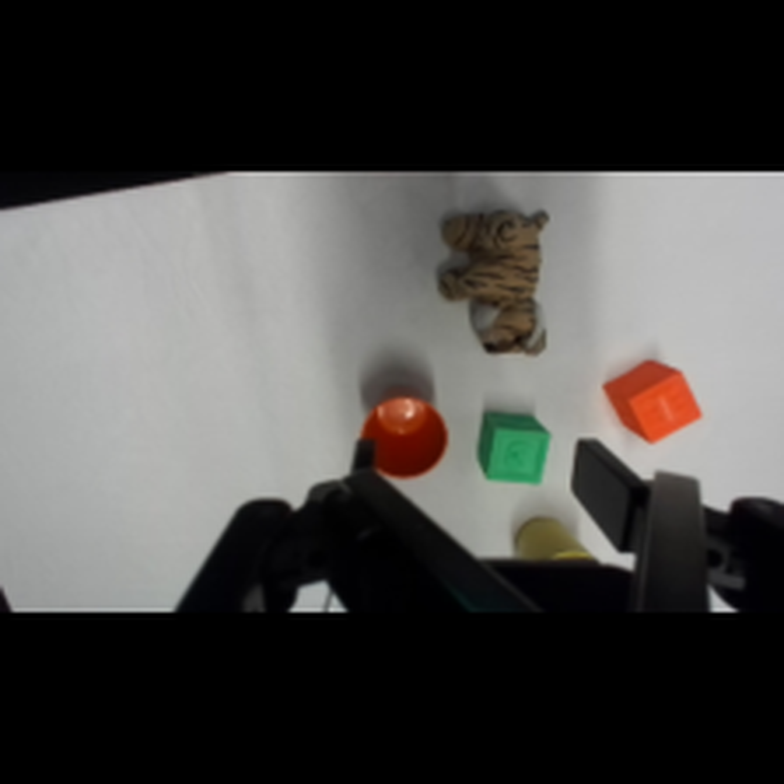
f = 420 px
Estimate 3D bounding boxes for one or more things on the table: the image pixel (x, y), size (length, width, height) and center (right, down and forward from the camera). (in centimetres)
- tiger figurine: [502, 274], [13.0, 8.7, 5.3], [9.4, -9.8, 40.2] cm
- orange block: [656, 400], [6.4, 6.1, 5.2], [25.8, 0.7, 43.0] cm
- green block: [512, 449], [6.5, 6.2, 4.9], [12.3, 5.6, 44.5] cm
- orange cup: [411, 435], [7.9, 6.0, 6.5], [1.4, 4.4, 43.3] cm

